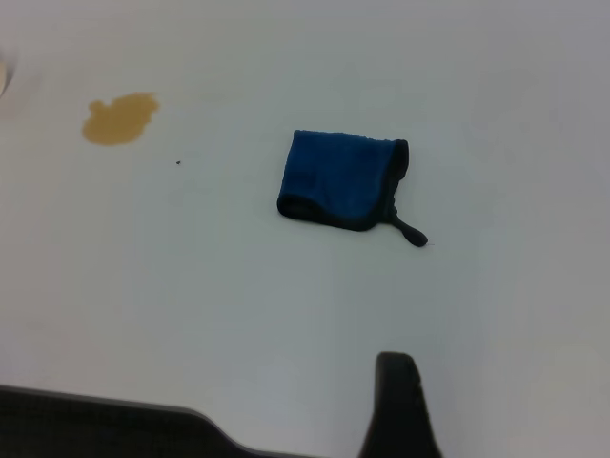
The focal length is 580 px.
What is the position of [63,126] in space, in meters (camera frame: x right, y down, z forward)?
(-0.246, -0.112, 0.610)

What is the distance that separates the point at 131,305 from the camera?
0.50m

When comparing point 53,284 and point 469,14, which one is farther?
point 469,14

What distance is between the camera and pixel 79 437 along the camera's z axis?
440mm

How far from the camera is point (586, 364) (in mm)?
477

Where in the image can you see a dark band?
(95,420)

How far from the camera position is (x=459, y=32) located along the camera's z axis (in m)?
0.69

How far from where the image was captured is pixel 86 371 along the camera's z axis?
0.47 metres

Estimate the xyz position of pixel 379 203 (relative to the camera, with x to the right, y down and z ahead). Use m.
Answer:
(0.075, -0.028, 0.540)

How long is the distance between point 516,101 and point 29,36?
557 millimetres

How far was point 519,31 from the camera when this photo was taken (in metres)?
0.69

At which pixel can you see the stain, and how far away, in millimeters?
(118, 116), 617 millimeters

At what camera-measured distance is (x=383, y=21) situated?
69.9 cm

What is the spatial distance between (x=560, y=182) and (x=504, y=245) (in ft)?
0.33

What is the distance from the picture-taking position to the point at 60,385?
18.37 inches

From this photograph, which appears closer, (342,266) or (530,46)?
(342,266)

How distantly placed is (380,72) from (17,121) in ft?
1.29

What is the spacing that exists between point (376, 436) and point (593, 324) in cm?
46.7

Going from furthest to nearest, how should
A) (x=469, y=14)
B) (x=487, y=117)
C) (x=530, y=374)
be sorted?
(x=469, y=14) → (x=487, y=117) → (x=530, y=374)

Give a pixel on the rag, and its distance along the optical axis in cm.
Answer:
(343, 182), 55.7 cm
